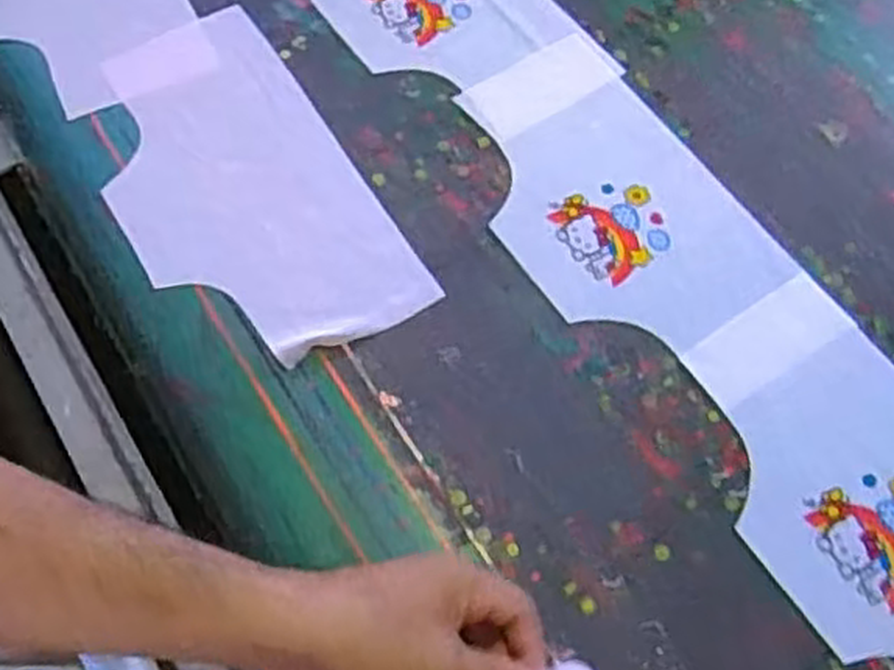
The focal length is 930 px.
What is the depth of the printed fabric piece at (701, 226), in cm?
68.9
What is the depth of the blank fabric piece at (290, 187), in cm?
69.7
